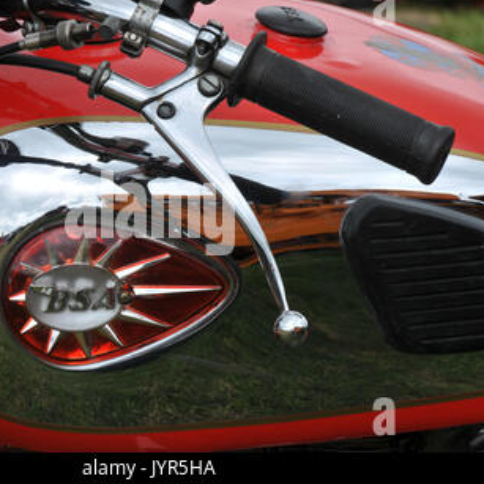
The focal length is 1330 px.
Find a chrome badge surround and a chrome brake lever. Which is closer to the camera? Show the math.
Chrome badge surround: at (104, 297), depth ~ 78.2 cm
Chrome brake lever: at (199, 156), depth ~ 70.4 cm
Compare the depths: 70.4 < 78.2
Answer: chrome brake lever
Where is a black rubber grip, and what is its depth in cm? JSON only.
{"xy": [341, 111], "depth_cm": 68.5}
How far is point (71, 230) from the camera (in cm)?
77.0
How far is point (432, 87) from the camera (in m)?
0.849
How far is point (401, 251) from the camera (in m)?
0.775
